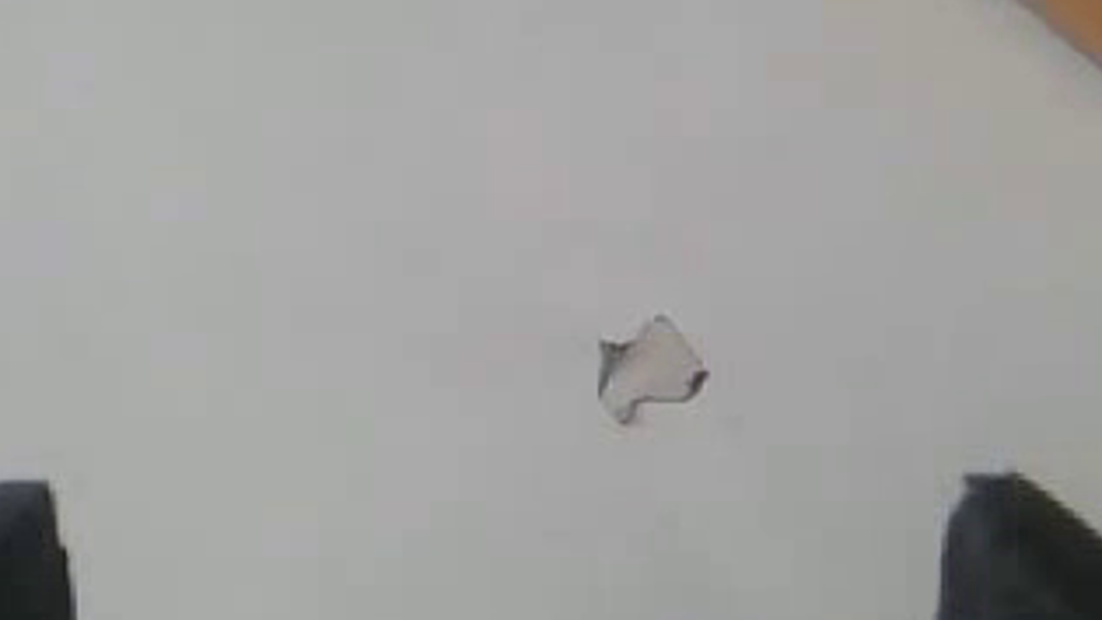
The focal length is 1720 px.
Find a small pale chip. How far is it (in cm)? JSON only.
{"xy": [652, 373], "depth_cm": 32.5}
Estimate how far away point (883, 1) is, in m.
0.400
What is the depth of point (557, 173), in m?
0.374
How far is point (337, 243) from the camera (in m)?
0.368
